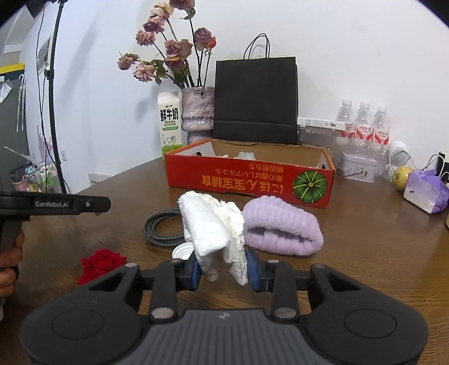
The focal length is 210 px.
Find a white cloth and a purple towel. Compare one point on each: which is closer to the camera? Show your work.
White cloth: pixel (212, 223), depth ≈ 12.2 cm
Purple towel: pixel (276, 227), depth ≈ 21.9 cm
Compare the depths: 12.2 < 21.9
Answer: white cloth
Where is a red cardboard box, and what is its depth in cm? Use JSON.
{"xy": [297, 174], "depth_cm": 33.0}
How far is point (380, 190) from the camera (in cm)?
42.5
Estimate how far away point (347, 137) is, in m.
0.528
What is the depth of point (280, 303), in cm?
6.2
